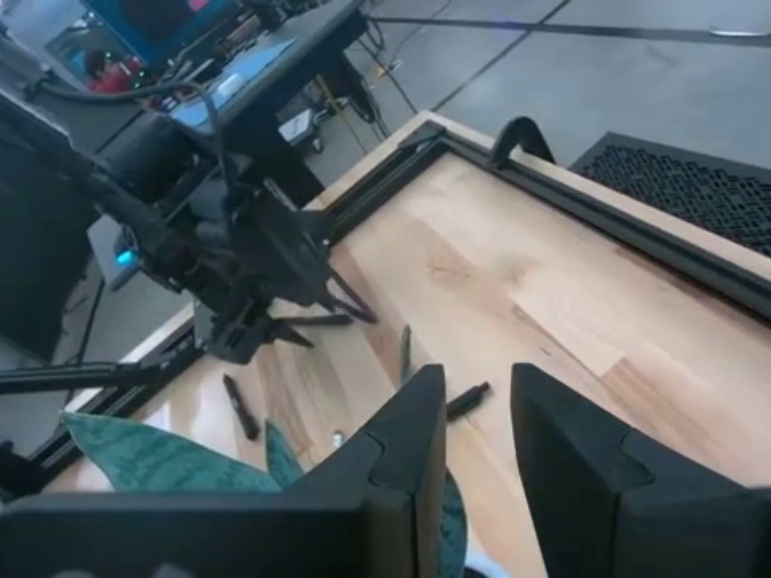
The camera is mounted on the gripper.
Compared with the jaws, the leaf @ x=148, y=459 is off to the left.
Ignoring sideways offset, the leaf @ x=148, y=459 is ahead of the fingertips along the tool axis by 6.0 cm.
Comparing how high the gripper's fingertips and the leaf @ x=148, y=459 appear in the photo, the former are higher.
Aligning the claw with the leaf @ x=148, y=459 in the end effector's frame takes 11.4 cm left and 6.9 cm down.
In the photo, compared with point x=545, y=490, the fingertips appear higher.
